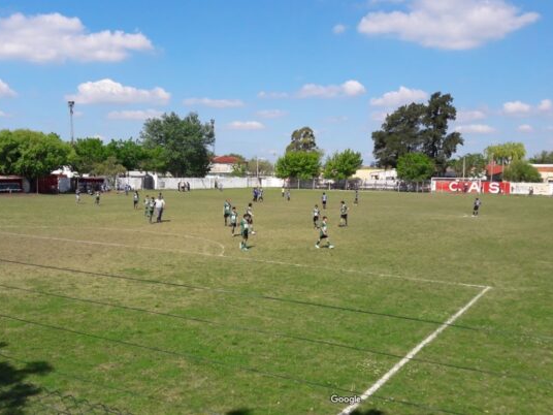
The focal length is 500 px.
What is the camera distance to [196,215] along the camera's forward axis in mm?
39466

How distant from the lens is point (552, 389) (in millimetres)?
8549

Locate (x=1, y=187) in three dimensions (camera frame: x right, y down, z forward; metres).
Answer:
(-38.20, -2.79, 67.73)

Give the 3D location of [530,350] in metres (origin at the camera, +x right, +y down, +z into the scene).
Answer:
(5.16, 2.91, 10.34)

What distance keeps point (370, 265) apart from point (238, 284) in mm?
5919

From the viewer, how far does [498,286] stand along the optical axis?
52.7 ft

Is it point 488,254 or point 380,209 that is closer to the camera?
point 488,254

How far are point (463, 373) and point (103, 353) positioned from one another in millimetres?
6735

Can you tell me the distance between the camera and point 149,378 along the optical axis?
8.47 m

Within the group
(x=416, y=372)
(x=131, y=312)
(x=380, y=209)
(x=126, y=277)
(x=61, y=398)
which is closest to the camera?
(x=61, y=398)

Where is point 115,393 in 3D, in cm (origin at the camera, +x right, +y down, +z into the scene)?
(-258, 298, 787)

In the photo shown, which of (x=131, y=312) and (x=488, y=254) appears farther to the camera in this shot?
(x=488, y=254)

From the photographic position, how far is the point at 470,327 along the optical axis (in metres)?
11.8

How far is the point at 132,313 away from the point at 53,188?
223 ft

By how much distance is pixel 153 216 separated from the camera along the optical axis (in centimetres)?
3753

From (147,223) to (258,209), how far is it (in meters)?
16.9

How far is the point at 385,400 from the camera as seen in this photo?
26.4 ft

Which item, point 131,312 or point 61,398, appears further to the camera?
point 131,312

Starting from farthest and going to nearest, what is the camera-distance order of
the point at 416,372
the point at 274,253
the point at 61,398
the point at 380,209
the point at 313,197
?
1. the point at 313,197
2. the point at 380,209
3. the point at 274,253
4. the point at 416,372
5. the point at 61,398

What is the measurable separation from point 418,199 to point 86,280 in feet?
194

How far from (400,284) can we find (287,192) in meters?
50.2

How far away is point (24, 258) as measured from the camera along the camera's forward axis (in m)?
18.9

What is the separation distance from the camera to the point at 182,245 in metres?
23.4
